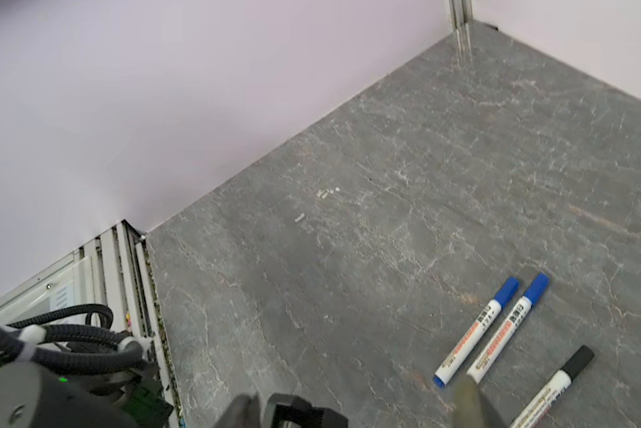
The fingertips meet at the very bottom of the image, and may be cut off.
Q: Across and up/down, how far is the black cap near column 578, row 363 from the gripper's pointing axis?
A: Right: 21.4 centimetres, then down: 25.8 centimetres.
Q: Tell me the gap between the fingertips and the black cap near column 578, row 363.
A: Approximately 40.9 centimetres.
